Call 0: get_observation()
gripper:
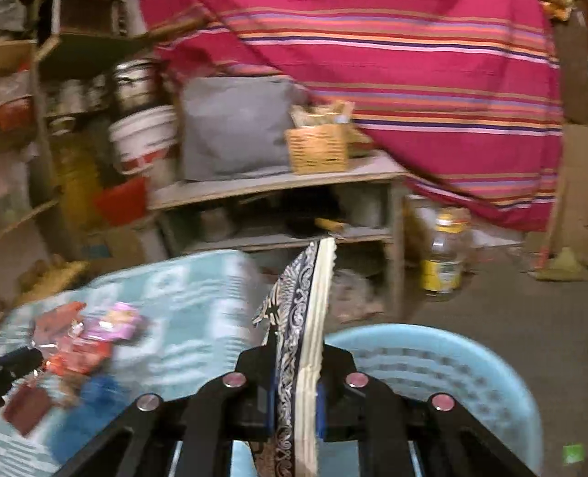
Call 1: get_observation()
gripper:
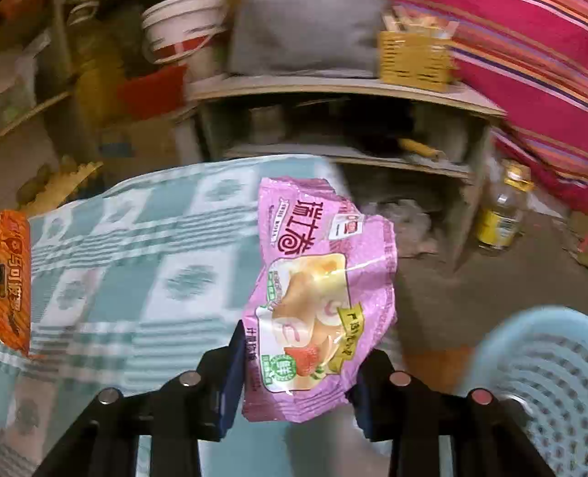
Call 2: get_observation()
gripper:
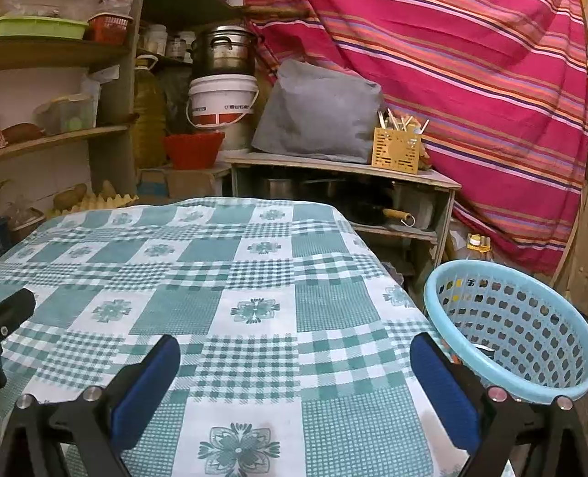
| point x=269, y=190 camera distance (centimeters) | 103.6 |
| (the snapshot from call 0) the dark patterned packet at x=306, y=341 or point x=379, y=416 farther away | dark patterned packet at x=306, y=341 |
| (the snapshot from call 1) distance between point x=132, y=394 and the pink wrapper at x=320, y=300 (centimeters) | 17.4 |
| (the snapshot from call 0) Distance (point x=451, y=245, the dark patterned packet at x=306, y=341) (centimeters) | 102.5 |
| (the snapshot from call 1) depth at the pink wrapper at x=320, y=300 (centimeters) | 9.6 |
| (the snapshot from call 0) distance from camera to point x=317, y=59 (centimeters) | 88.1 |
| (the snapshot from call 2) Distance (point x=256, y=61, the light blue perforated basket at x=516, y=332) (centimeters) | 134.4 |
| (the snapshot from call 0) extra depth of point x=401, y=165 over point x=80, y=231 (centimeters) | 20.6 |
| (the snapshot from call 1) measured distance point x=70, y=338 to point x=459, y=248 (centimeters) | 89.4 |
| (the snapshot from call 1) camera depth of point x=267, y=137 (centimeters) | 79.8 |
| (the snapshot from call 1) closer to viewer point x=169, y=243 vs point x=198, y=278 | point x=198, y=278 |
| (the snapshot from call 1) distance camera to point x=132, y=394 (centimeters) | 16.2 |
